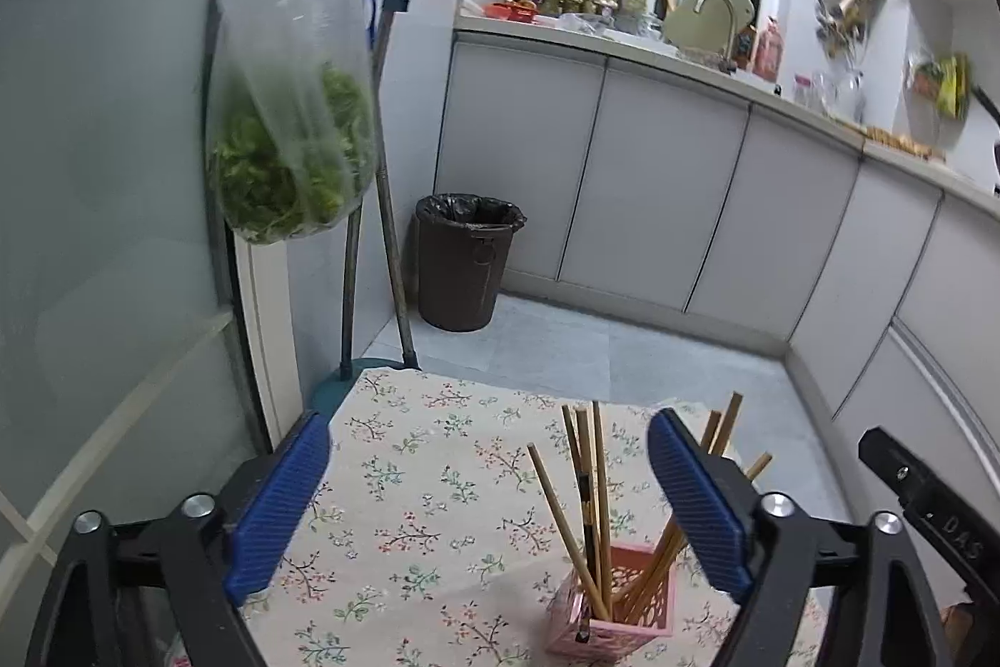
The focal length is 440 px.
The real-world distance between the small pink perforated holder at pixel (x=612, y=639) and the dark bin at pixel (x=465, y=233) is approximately 865 mm.
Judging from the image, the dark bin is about 367 mm long.
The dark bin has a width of 218 mm.
